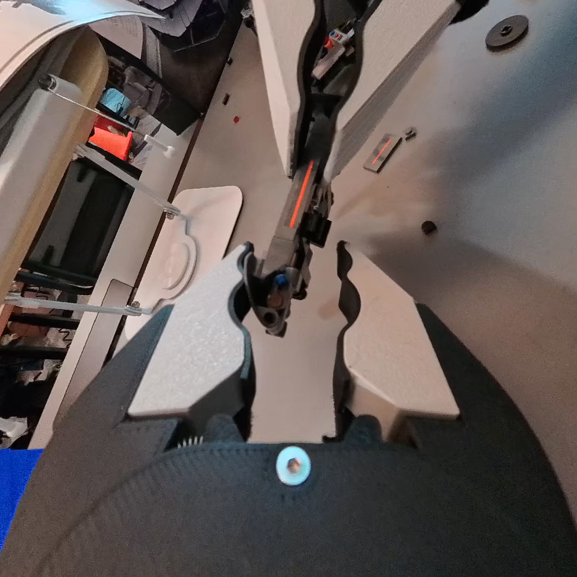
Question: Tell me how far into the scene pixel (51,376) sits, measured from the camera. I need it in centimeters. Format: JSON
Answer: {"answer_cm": 184.9}

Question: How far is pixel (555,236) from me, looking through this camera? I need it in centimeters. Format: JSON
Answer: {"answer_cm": 14.2}

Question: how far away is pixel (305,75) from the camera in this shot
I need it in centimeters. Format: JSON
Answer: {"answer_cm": 8.9}

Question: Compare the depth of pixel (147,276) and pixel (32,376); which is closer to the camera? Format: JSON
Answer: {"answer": "pixel (147,276)"}

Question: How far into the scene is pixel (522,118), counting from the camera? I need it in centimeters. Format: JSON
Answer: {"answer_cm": 16.4}

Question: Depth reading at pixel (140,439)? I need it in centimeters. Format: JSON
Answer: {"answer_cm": 5.9}

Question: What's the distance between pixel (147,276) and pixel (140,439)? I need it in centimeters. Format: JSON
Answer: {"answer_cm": 38.7}

